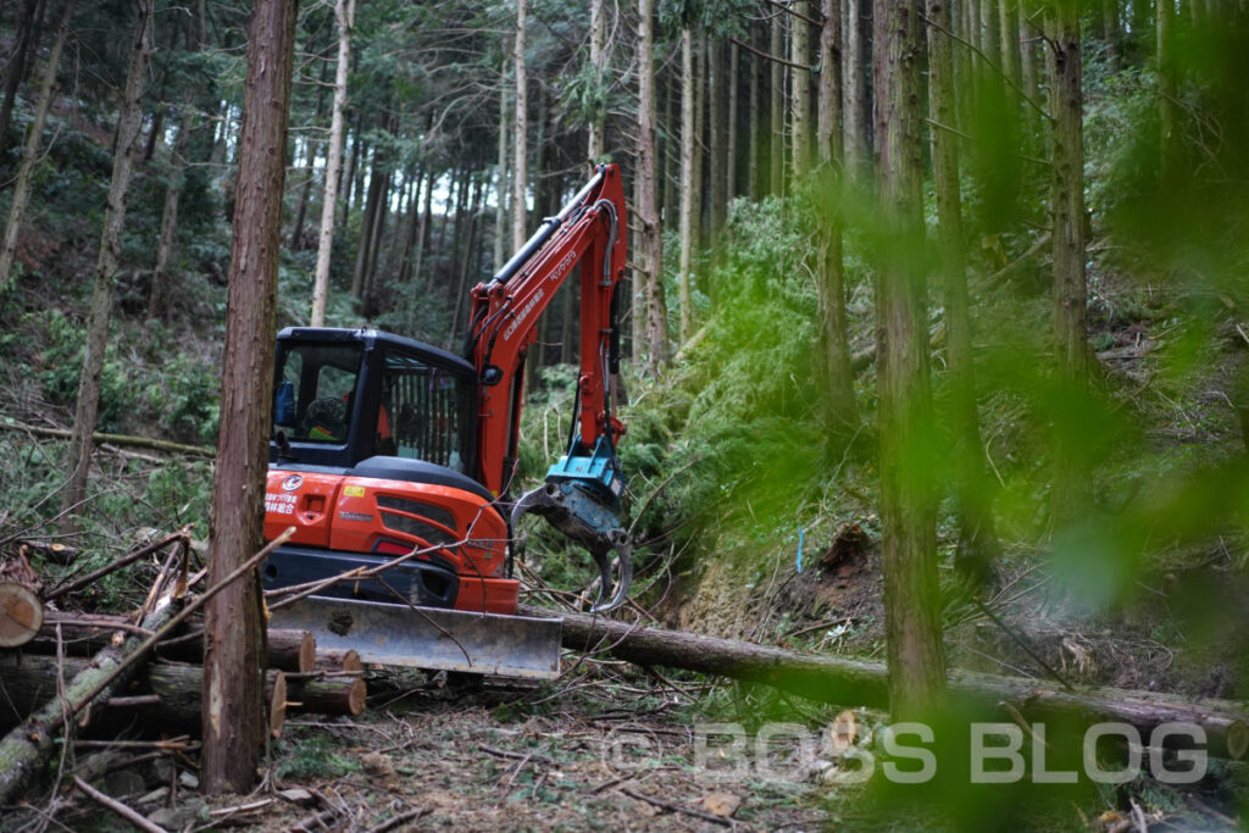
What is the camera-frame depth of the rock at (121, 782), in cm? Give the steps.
Opposite edges: (102, 785), (146, 785)
Actual span parallel to the image plane ~ 21.3 cm
Apparent span = 146 - 102 = 44 px
Focal length ~ 990 px
Distance from the camera = focal length * actual span / apparent span = 990 * 21.3 / 44 = 479.2 cm
